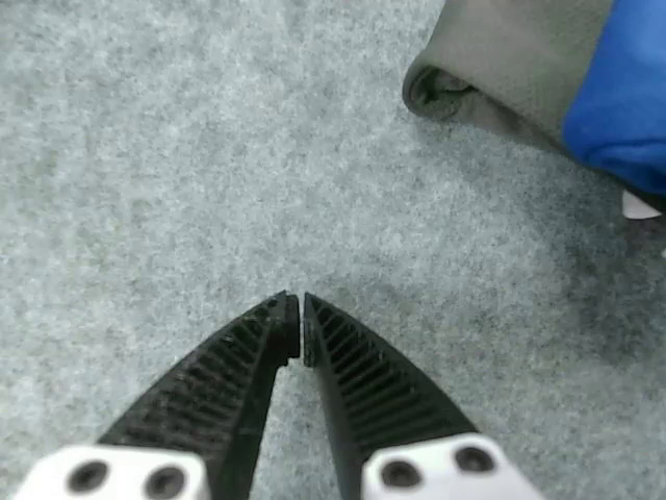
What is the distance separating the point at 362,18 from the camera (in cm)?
17.3

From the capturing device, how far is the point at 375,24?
6.83 inches

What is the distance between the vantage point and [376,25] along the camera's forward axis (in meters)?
0.173

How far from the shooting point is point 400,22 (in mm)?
174
